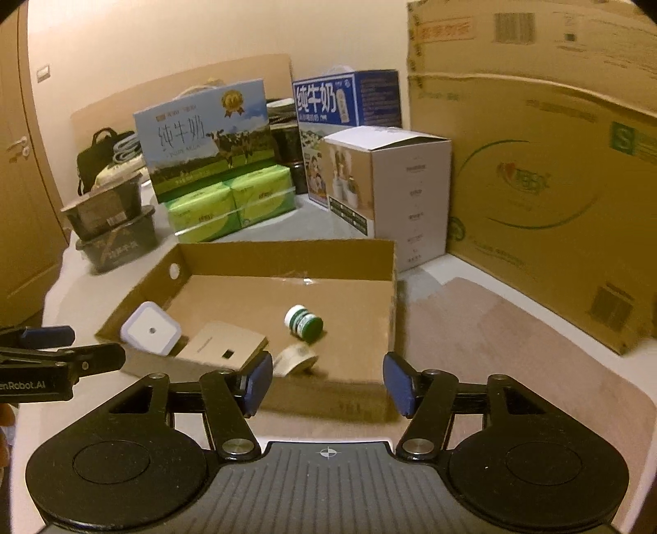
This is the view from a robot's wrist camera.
> Which is at less depth: pixel (444, 338) or the cream roll at (296, 357)?
cream roll at (296, 357)
> From the shallow cardboard tray at (288, 250), how far is the small green-and-white jar at (303, 322)? In cm, please. Number only.
12.4
> Is the shallow cardboard tray at (288, 250) or the flat tan card box at (223, 344) the nearer one?
flat tan card box
> For this image, determine the depth of the small green-and-white jar at (303, 322). In cm, please. Number only.
33.2
